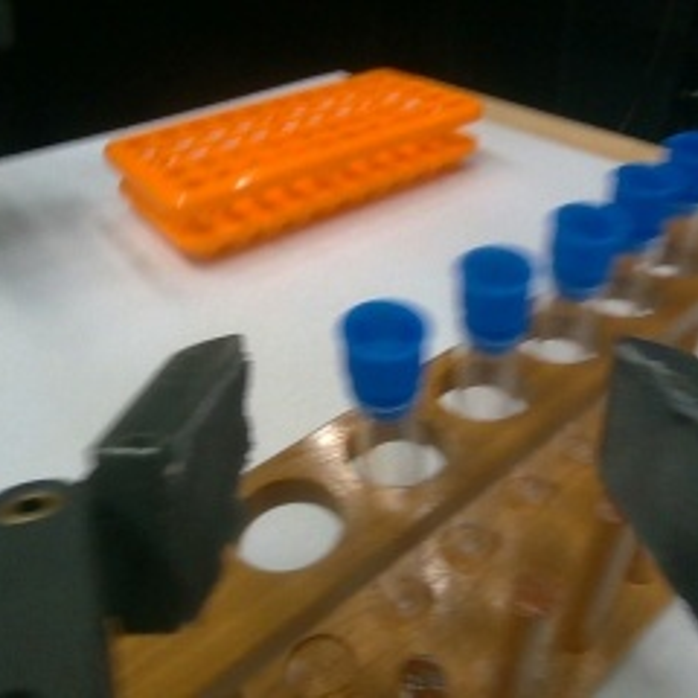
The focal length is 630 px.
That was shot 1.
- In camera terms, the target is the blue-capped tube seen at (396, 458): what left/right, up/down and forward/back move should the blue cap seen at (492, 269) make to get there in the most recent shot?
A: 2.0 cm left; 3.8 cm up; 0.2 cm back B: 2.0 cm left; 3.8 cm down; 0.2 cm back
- B: 2.0 cm left; 3.8 cm down; 0.2 cm back
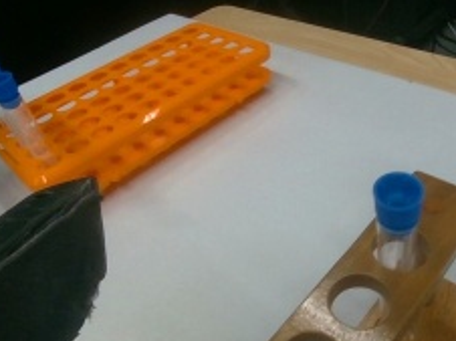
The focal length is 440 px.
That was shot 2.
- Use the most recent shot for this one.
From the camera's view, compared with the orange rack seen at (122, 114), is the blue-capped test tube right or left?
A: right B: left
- A: right
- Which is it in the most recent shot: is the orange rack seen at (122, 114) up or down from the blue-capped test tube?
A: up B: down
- A: up
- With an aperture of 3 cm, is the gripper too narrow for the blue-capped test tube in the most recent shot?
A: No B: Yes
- A: No
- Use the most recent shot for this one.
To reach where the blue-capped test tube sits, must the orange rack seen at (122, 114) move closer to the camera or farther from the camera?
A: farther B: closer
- B: closer
